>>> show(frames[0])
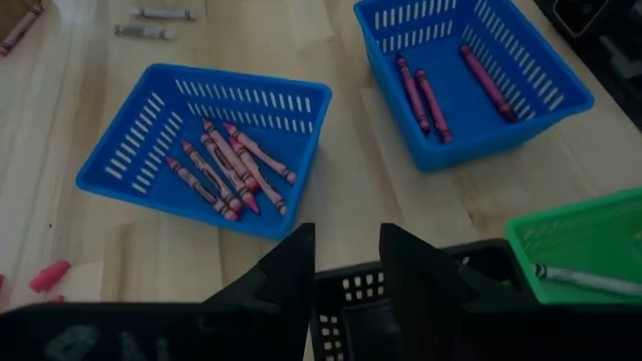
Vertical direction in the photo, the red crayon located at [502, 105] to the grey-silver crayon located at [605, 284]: down.
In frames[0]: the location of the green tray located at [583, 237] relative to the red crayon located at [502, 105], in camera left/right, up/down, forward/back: 23 millimetres to the right, 97 millimetres down and 52 millimetres back
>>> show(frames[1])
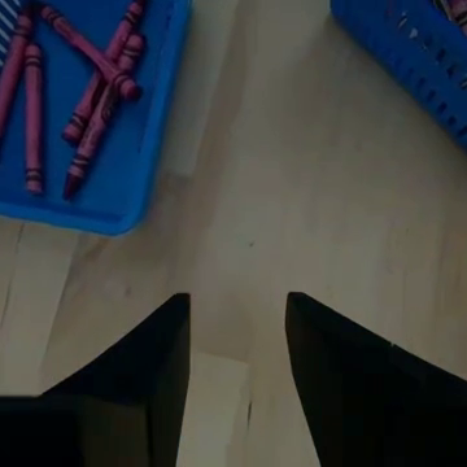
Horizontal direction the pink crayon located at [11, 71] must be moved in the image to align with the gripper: right.
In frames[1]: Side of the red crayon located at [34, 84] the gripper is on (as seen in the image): right
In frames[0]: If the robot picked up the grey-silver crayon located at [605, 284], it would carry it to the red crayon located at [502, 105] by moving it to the left in the frame.
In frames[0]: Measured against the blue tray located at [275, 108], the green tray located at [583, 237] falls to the right in the image.
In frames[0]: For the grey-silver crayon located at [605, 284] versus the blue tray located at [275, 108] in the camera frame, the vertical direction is down.
